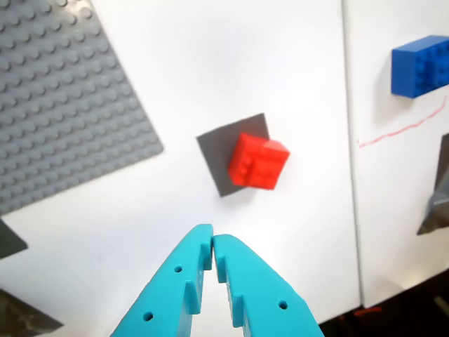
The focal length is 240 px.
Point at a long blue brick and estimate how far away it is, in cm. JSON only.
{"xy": [421, 64], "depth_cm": 13.9}
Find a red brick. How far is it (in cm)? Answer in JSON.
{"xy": [257, 161], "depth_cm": 14.5}
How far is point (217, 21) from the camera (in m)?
0.13
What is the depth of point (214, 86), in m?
0.14
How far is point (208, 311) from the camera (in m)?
0.25
